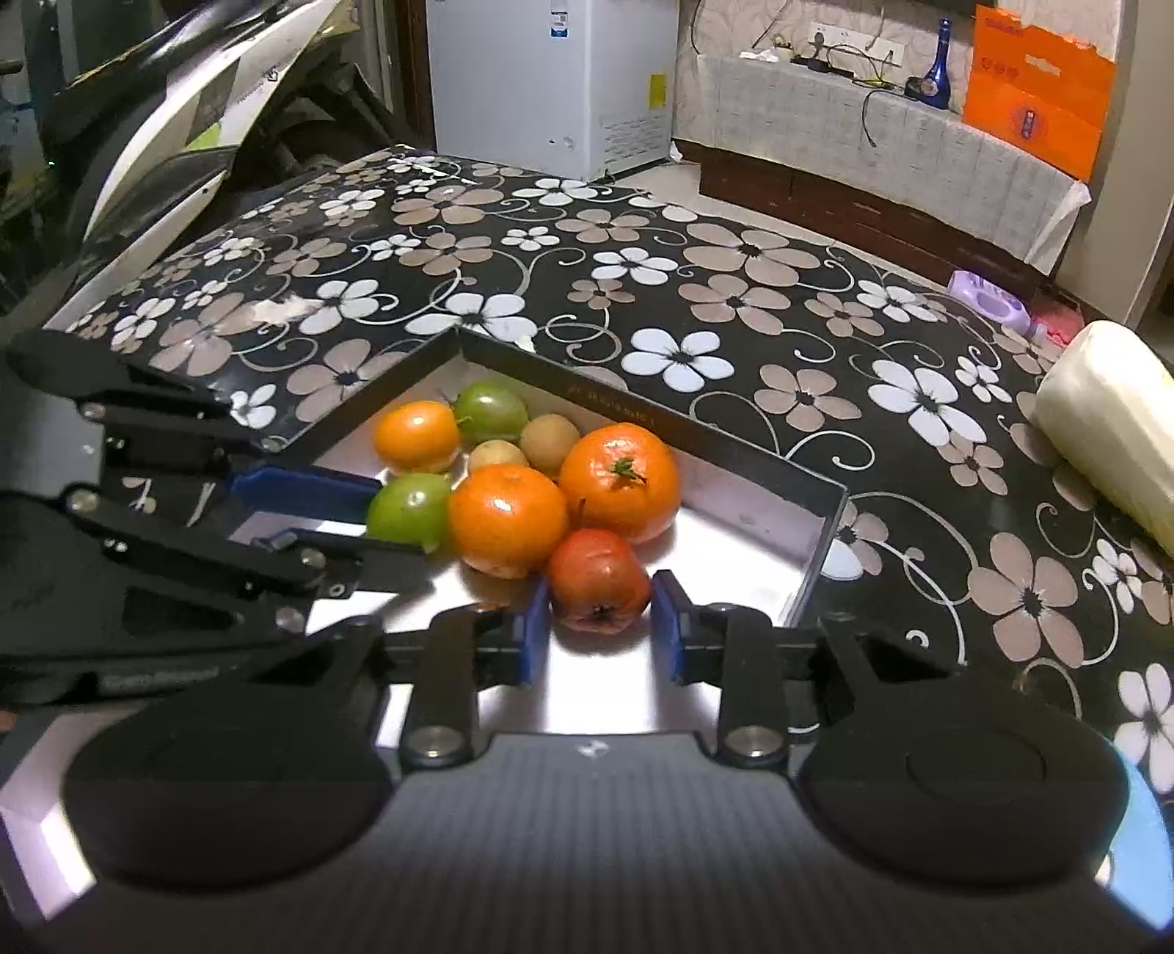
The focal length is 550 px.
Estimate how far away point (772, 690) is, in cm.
6.8
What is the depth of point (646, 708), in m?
0.15
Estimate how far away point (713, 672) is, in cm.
9.8
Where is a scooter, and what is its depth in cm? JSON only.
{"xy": [242, 97], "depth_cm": 70.8}
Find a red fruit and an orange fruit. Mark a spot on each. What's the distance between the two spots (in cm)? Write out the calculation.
Red fruit: at (601, 584), depth: about 14.9 cm
Orange fruit: at (507, 514), depth: about 16.4 cm
Gap in the image plane: about 3.4 cm
Depth gap = 16.4 - 14.9 = 1.5 cm
Distance = sqrt(gap in the image plane^2 + depth gap^2) = sqrt(3.4^2 + 1.5^2) = 3.7 cm
